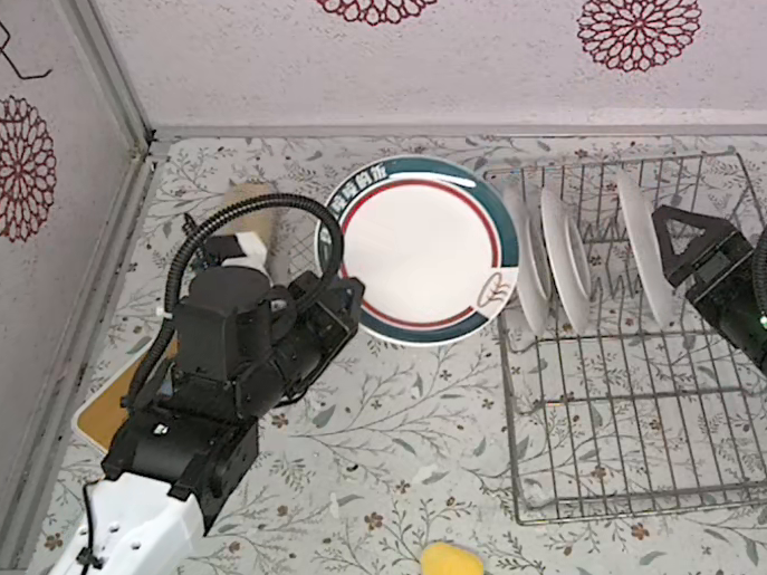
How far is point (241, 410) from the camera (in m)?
0.59
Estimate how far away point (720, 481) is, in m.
0.88
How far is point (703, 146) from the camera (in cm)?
122.6
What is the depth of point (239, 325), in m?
0.58
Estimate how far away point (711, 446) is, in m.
0.91
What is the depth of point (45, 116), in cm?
103.0
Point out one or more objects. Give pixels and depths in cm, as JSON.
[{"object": "yellow sponge piece", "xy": [451, 571], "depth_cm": 82.8}]
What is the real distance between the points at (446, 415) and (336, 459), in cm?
13.0
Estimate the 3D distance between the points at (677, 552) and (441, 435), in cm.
27.8
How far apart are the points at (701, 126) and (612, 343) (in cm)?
43.2
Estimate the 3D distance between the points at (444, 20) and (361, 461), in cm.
58.5
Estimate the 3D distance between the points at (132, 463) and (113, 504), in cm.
3.2
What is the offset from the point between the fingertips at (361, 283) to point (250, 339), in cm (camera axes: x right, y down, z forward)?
-4.6, 2.4, -19.7
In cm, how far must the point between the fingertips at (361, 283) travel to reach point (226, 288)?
20.5
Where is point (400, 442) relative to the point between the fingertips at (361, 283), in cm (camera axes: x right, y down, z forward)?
2.0, 19.1, 14.3
